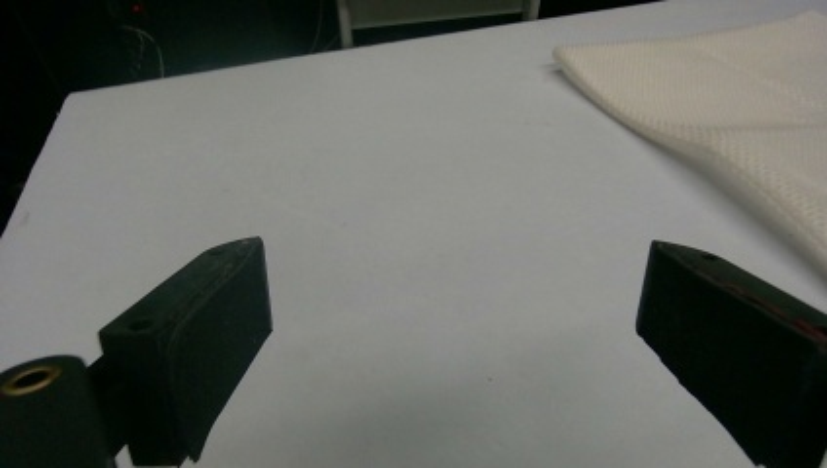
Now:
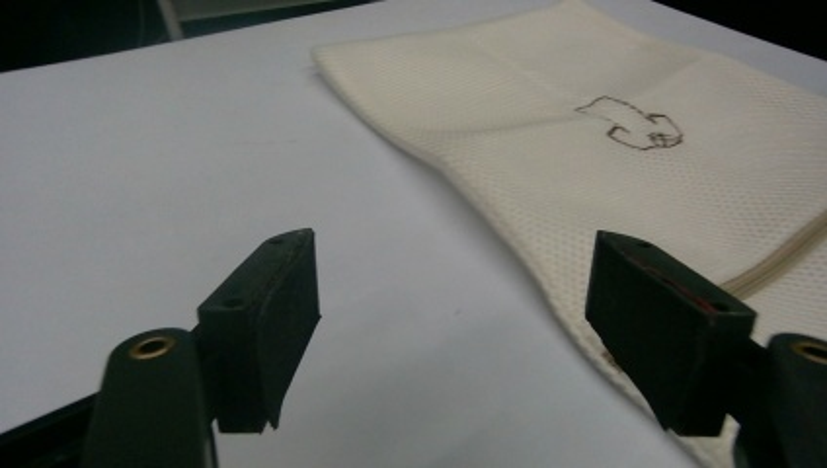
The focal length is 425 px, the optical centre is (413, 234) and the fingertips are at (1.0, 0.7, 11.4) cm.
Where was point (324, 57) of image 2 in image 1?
[568, 56]
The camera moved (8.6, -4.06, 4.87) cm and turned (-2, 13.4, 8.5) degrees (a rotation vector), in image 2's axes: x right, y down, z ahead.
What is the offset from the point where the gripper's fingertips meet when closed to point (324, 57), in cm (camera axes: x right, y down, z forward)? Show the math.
Same point in image 1: (568, 56)
Lens distortion: small
With the camera's turn undone = (568, 56) rotated by (2, -13.4, -8.5) degrees = (437, 34)
Shift in x = 437 − 324 = 113 px
Pixels from centre = 437 − 413 = 24 px
Depth = (focal length × move right − pixels from centre × move ahead) / shift = (425 × 8.6 − 24 × 4.87) / 113 = (3655 − 116.88) / 113 = 3538.12 / 113 = 31.3 cm
Right of the camera = (x − centre x) × depth / focal length = (324 − 413) × 31.3 / 425 = -6.6 cm
Down from the camera = (y − centre y) × depth / focal length = (57 − 234) × 31.3 / 425 = -13.0 cm
Offset = (right, down, depth) − fingertips = (-6.6, -13.0, 31.3) − (1.0, 0.7, 11.4) = (-7.6, -13.7, 19.9) cm
Would closing now pinch that exact spot? no
